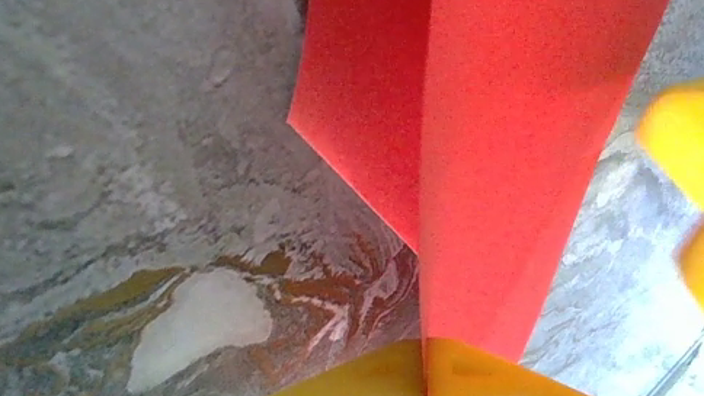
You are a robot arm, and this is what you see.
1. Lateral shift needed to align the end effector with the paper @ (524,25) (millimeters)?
17 millimeters right
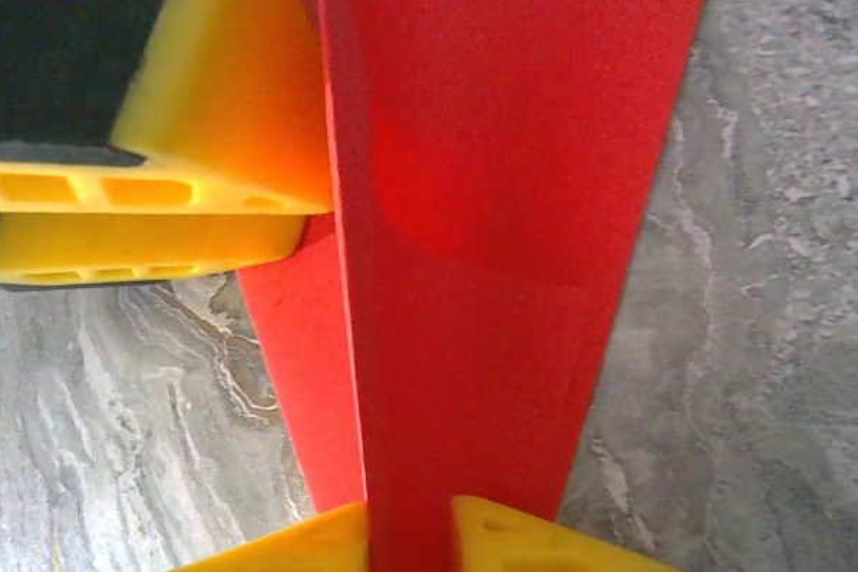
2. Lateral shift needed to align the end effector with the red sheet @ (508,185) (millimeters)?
17 millimeters right
